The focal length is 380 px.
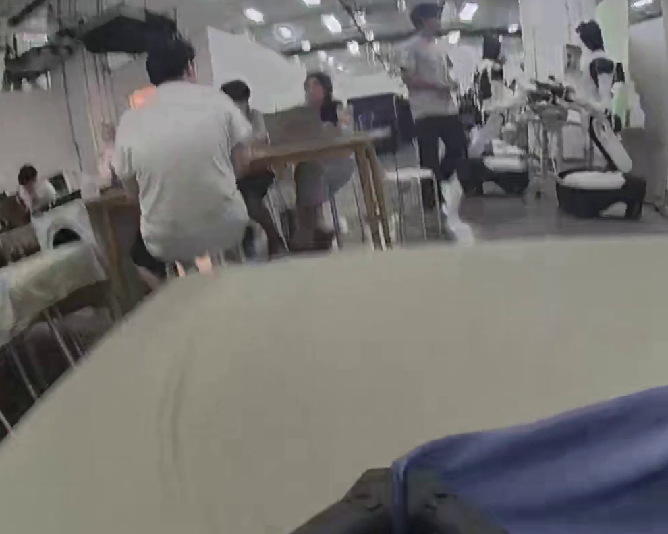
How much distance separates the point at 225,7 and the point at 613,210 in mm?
7486

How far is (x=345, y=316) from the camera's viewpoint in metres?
0.703

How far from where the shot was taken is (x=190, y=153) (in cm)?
132.4

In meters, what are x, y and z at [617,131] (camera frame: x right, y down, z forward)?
(2.104, -1.127, 2.299)

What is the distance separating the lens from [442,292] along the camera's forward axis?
2.382 feet

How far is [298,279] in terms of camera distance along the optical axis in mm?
917

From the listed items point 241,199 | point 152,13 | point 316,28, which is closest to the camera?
point 241,199

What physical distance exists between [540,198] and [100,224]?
135.35 inches

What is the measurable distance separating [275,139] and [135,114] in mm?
865

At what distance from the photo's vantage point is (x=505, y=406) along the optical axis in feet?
1.343

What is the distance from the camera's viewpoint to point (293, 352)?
61.8cm

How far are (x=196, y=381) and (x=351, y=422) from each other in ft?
0.943

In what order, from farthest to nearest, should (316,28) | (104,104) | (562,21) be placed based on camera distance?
(316,28), (104,104), (562,21)

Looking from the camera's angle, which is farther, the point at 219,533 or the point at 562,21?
the point at 562,21

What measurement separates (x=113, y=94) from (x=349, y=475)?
823.2 cm

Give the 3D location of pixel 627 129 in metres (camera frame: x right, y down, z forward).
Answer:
(2.672, -1.399, 2.757)

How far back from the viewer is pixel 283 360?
0.603 m

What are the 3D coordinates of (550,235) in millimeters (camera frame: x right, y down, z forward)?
(1438, -242, 2294)

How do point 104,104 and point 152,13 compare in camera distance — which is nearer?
point 152,13

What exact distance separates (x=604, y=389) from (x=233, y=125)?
4.903 feet

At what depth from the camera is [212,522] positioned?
33.3 cm

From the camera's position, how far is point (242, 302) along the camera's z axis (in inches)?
33.63

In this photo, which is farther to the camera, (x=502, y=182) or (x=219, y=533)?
(x=502, y=182)
